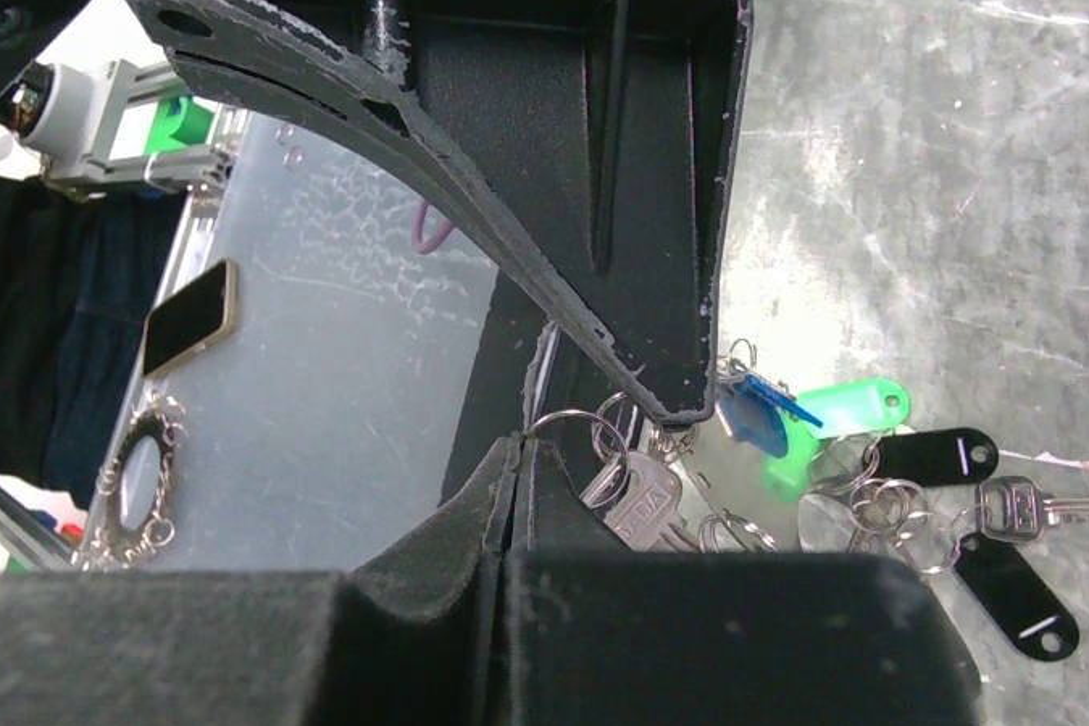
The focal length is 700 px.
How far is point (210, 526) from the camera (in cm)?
55.8
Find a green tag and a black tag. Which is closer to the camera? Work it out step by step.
Green tag: pixel (865, 405), depth ≈ 29.5 cm
Black tag: pixel (999, 575), depth ≈ 25.7 cm
Comparison: 25.7 < 29.5
Answer: black tag
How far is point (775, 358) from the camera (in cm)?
32.8
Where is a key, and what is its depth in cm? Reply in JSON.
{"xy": [1017, 510], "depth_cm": 26.0}
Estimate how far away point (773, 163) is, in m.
0.35
